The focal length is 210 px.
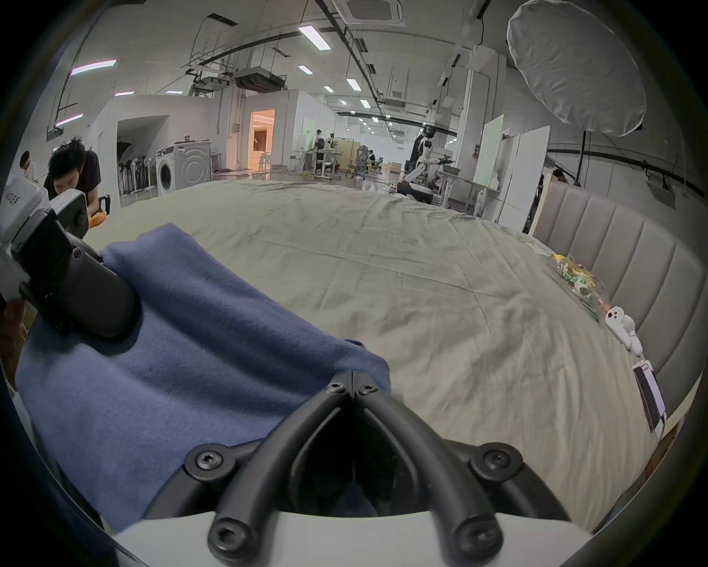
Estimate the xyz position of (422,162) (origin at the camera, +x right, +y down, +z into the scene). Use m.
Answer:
(1.269, -2.262, 3.381)

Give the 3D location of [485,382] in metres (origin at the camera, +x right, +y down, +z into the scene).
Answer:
(0.120, 0.091, 0.154)

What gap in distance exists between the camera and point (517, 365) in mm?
172

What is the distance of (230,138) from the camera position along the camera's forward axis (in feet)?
16.91

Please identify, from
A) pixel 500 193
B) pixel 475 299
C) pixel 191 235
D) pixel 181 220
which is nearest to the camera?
pixel 475 299

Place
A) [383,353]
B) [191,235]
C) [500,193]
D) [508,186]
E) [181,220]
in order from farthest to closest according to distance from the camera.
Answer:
[500,193]
[508,186]
[181,220]
[191,235]
[383,353]

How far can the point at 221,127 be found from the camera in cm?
476.4

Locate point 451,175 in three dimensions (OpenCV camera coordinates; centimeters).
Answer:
(179.6, -199.9, 329.2)

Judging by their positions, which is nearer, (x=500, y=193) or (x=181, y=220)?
(x=181, y=220)

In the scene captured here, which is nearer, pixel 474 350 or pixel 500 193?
pixel 474 350

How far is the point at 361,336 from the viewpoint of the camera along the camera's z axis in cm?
18.7

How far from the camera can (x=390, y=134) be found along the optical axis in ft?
19.31

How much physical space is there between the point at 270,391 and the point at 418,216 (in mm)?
624

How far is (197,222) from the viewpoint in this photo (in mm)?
368

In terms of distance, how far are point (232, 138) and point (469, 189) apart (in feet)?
24.67

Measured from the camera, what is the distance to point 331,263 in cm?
29.1

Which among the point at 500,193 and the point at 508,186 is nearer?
the point at 508,186

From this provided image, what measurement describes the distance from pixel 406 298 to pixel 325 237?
190 mm

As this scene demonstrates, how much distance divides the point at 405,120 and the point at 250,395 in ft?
26.39

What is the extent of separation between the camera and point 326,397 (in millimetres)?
79

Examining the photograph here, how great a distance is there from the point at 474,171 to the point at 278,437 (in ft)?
19.90

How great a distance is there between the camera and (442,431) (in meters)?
0.12

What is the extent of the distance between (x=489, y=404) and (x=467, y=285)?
0.658ft
